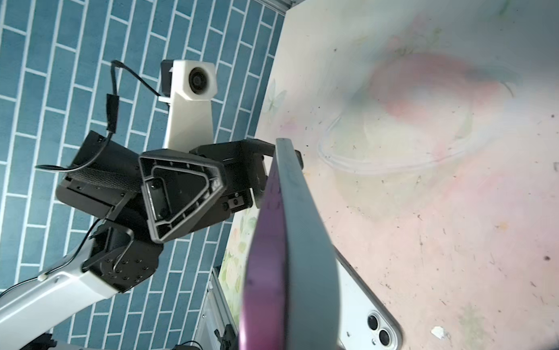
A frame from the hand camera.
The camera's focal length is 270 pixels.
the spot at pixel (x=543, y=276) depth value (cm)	20
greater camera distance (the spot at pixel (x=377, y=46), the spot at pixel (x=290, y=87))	spot at pixel (x=290, y=87)
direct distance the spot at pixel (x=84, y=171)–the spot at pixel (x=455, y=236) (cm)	34
